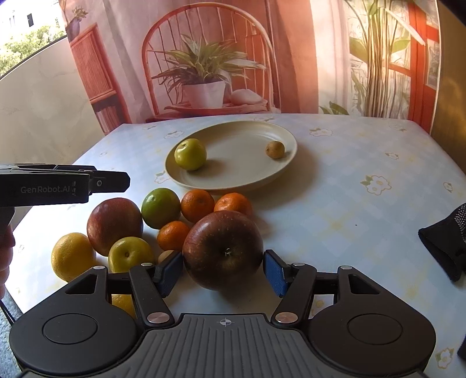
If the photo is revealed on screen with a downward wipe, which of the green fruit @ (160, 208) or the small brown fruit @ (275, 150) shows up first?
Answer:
The small brown fruit
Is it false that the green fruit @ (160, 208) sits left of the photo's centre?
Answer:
No
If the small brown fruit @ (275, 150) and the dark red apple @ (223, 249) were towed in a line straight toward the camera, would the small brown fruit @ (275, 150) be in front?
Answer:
No
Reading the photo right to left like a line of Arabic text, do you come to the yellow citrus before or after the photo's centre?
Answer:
After
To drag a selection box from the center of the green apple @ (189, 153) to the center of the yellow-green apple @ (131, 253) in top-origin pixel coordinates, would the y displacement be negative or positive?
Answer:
Positive
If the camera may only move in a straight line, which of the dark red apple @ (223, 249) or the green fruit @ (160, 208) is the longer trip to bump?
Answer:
The green fruit
